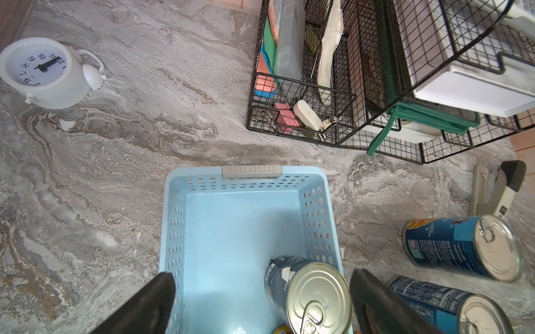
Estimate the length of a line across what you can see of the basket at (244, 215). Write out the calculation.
Real span ≈ 20.9 cm
Opposite edges: (160, 249), (339, 249)
Apparent span = 339 - 160 = 179 px
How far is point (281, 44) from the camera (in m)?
0.31
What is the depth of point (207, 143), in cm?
32.5
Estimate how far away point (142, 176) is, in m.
0.29
